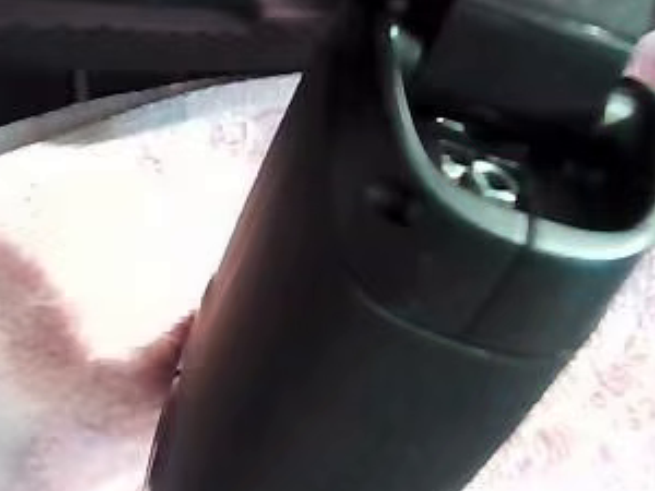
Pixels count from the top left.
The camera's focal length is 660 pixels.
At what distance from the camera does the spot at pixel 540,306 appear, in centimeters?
5.8
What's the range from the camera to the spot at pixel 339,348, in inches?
2.4
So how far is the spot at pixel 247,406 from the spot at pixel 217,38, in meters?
0.042
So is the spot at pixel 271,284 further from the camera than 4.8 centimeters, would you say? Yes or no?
yes
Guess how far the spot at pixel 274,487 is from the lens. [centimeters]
7.6
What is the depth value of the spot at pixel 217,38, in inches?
2.8
